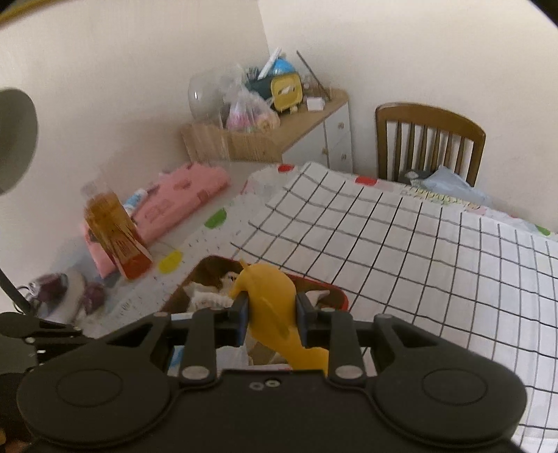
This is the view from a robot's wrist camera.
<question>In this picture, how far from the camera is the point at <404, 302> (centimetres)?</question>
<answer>27.8 cm.</answer>
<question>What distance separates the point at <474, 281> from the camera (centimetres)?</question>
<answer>26.8 cm.</answer>
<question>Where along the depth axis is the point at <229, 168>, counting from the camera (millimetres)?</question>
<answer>634 mm.</answer>
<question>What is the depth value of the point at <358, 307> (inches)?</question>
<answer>11.4 in.</answer>
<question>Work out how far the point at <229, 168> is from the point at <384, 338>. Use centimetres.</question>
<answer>61.6 cm.</answer>
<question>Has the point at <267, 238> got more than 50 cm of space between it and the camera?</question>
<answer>No.</answer>
